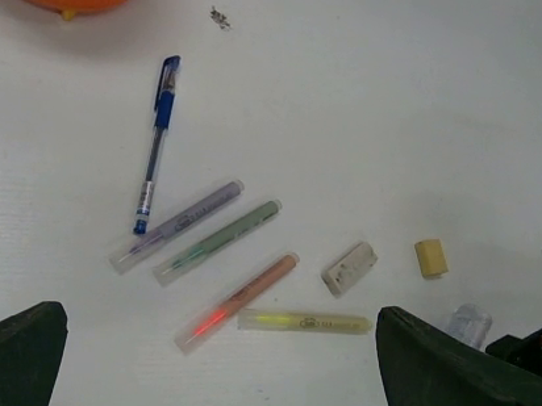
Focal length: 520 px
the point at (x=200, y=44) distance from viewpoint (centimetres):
43
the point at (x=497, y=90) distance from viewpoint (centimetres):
64
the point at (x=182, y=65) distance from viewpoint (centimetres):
42
